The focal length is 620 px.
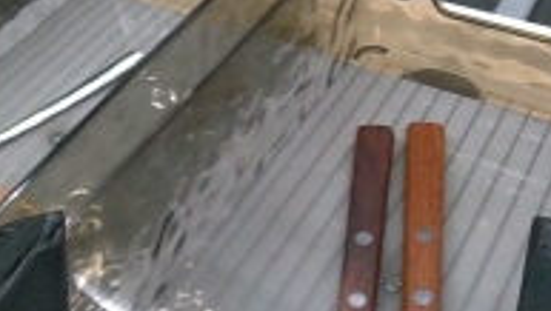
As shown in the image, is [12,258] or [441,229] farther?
[441,229]

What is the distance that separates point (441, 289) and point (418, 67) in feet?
0.428

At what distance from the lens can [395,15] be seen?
31.1cm

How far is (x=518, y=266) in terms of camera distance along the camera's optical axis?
0.241 metres

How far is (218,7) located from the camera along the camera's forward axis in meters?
0.242

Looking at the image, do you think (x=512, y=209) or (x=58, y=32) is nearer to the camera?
(x=512, y=209)

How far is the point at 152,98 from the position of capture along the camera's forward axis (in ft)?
0.715

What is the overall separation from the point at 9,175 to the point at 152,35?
11.6 cm

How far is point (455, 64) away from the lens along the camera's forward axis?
30.9 centimetres

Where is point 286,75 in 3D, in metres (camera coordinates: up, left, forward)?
(0.033, -0.004, 0.267)

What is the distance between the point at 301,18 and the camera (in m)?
0.262

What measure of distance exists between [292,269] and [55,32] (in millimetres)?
213

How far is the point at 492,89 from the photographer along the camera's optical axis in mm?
303

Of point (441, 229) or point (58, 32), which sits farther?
point (58, 32)

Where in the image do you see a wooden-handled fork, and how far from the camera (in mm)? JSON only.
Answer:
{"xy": [361, 235], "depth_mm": 244}

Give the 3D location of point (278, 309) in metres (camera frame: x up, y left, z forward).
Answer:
(-0.058, -0.001, 0.232)

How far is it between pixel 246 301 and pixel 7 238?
16.1cm

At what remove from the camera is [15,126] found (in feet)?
1.001
